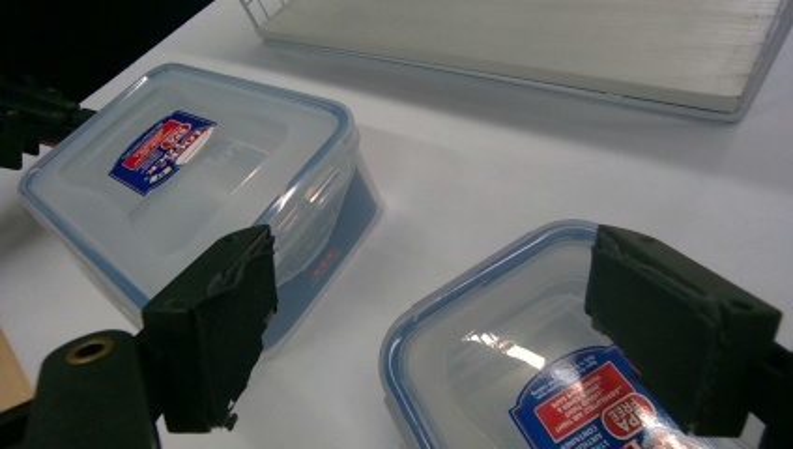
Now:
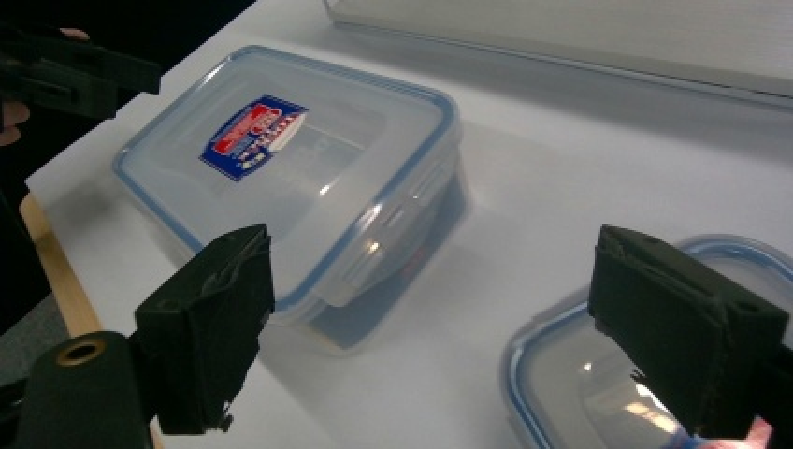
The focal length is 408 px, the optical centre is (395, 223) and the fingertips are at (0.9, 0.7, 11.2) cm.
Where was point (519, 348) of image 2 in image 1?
[397, 335]
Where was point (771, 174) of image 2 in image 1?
[635, 168]
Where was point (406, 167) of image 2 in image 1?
[303, 173]
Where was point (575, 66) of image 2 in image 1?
[479, 76]
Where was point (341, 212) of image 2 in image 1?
[241, 218]
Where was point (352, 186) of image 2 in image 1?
[252, 193]
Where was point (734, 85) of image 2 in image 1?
[610, 91]
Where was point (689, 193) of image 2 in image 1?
[569, 187]
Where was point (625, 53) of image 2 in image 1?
[520, 64]
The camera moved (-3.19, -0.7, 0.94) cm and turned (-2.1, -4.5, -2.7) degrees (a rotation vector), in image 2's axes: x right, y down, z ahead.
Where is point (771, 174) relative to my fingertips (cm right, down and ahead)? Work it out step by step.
Match in image 1: (635, 168)
Lens distortion: small
With the camera's turn undone = (635, 168) rotated by (2.1, 4.5, 2.7) degrees = (685, 162)
Shift in x = 685 - 771 = -86 px
Pixels from centre = 685 - 395 = 290 px
Depth = (focal length * move right - pixels from centre * move ahead) / shift = (408 * (-3.19) - 290 * 0.94) / (-86) = (-1301.52 - 272.6) / (-86) = -1574.12 / (-86) = 18.3 cm
Right of the camera = (x - centre x) * depth / focal length = (771 - 395) * 18.3 / 408 = 16.9 cm
Down from the camera = (y - centre y) * depth / focal length = (174 - 223) * 18.3 / 408 = -2.2 cm
From the fingertips = (right, down, depth) - fingertips = (16.9, -2.2, 18.3) - (0.9, 0.7, 11.2) = (16.0, -2.9, 7.1) cm
Between the fingers? no
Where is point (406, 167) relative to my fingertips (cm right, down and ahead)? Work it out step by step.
Match in image 1: (303, 173)
Lens distortion: small
With the camera's turn undone = (303, 173) rotated by (2.1, 4.5, 2.7) degrees = (339, 155)
Shift in x = 339 - 406 = -67 px
Pixels from centre = 339 - 395 = -56 px
Depth = (focal length * move right - pixels from centre * move ahead) / shift = (408 * (-3.19) - (-56) * 0.94) / (-67) = (-1301.52 - (-52.64)) / (-67) = -1248.88 / (-67) = 18.6 cm
Right of the camera = (x - centre x) * depth / focal length = (406 - 395) * 18.6 / 408 = 0.5 cm
Down from the camera = (y - centre y) * depth / focal length = (167 - 223) * 18.6 / 408 = -2.6 cm
From the fingertips = (right, down, depth) - fingertips = (0.5, -2.6, 18.6) - (0.9, 0.7, 11.2) = (-0.4, -3.3, 7.4) cm
Between the fingers? no
